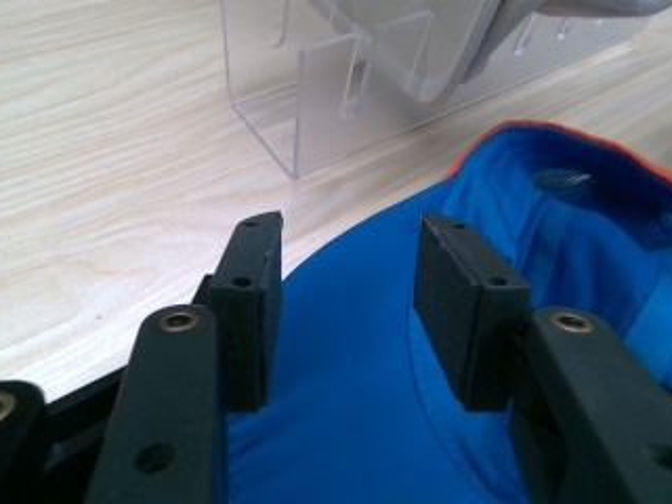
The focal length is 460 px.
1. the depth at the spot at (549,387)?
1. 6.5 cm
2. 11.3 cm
1. 6.5 cm
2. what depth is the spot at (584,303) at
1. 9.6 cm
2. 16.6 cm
2. 16.6 cm
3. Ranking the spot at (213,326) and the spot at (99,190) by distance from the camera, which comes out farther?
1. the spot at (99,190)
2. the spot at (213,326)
1. the spot at (99,190)
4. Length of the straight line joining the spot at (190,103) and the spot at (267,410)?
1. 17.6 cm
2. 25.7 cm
1. 17.6 cm
